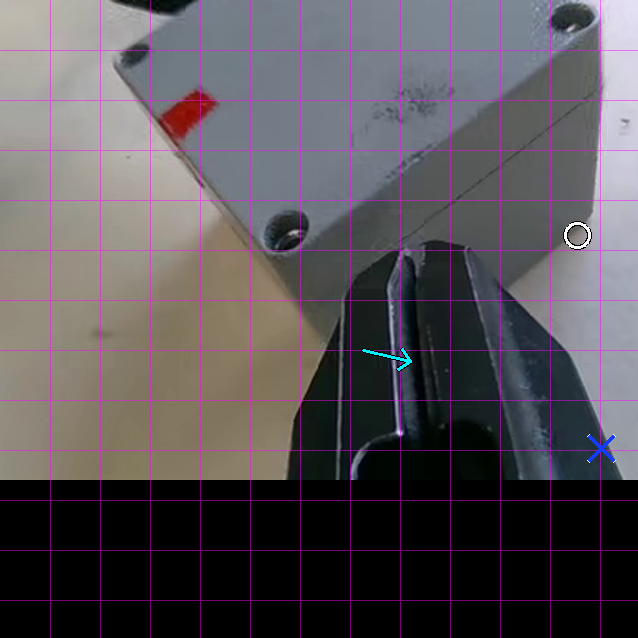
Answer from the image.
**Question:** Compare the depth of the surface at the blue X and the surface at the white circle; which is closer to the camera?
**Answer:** The surface at the blue X

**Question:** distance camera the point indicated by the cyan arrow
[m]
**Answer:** 0.076 meters

